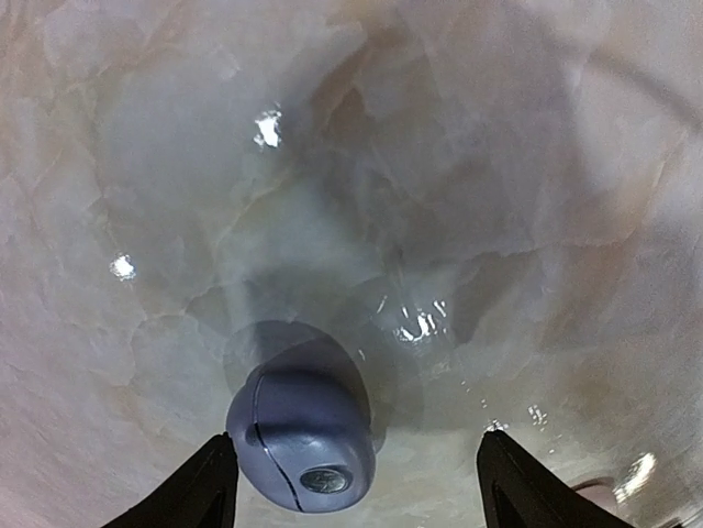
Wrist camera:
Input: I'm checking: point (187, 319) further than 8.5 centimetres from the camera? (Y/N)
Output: Y
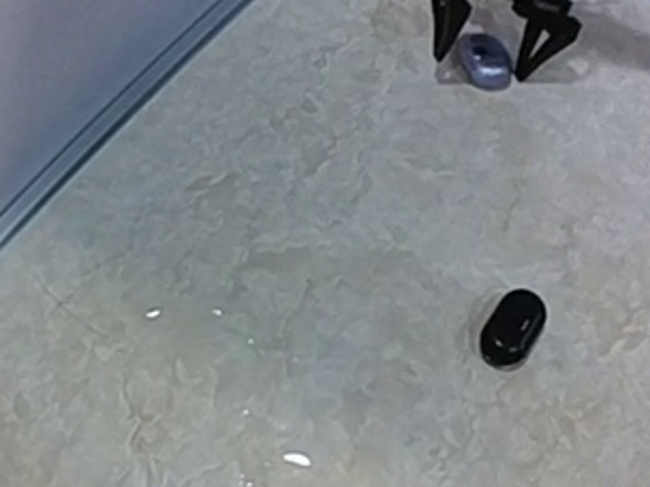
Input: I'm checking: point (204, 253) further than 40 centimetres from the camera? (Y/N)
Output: Y
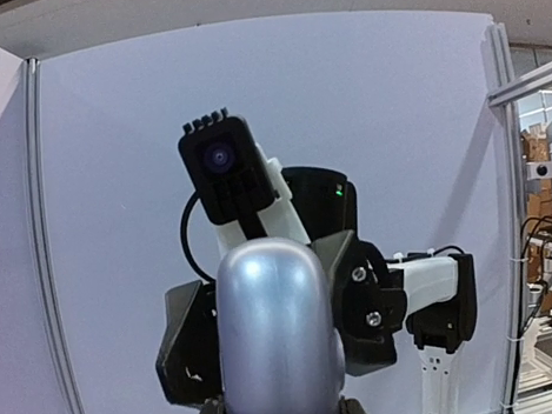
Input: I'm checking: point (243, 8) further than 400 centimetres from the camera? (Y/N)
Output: N
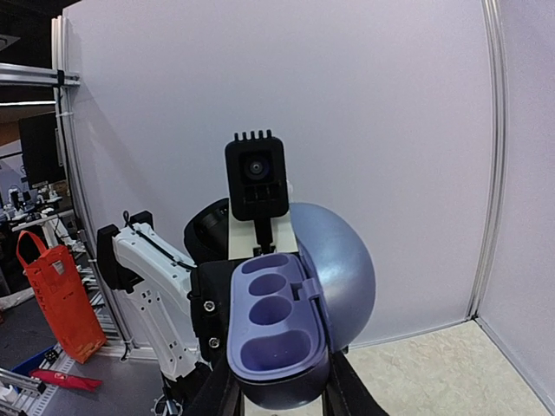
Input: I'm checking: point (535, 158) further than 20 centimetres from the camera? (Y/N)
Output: Y
